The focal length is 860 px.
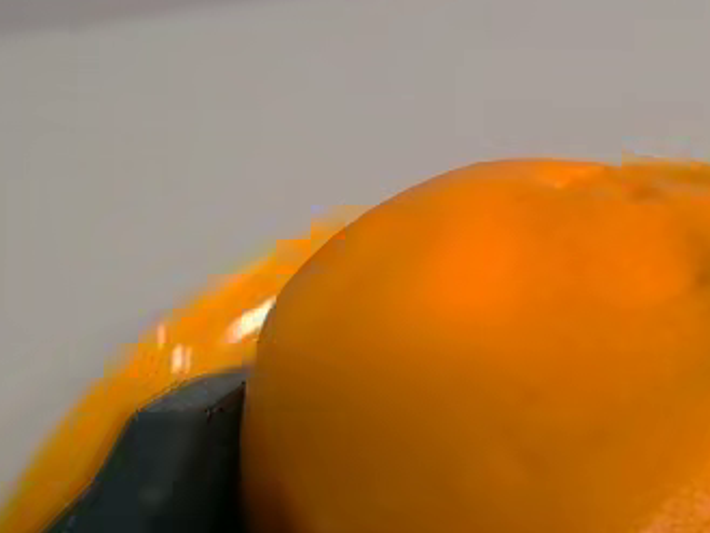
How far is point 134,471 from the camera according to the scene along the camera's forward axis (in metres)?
0.073

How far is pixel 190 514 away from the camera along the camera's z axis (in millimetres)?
72

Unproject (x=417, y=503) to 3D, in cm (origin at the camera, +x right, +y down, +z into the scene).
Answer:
(0.5, 1.8, 6.4)

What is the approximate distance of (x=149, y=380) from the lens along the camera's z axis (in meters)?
0.157

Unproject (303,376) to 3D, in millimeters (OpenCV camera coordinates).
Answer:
(-4, 10, 75)

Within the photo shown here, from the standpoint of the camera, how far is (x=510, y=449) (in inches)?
2.49

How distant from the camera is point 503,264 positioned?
76 millimetres

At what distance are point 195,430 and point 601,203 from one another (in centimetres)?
4.3

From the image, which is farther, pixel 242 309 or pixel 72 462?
pixel 242 309

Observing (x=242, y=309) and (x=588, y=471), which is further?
(x=242, y=309)

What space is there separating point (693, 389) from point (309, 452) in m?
0.032

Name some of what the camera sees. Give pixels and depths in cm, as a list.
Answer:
- round orange fruit (575, 490): 6.0 cm

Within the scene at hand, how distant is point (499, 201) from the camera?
0.270ft

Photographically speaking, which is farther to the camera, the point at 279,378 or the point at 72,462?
the point at 72,462

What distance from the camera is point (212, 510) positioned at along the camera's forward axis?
7.7cm

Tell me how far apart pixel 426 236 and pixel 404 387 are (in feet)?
0.055

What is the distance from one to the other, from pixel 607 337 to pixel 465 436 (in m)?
0.015

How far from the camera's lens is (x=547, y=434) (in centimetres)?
6.3
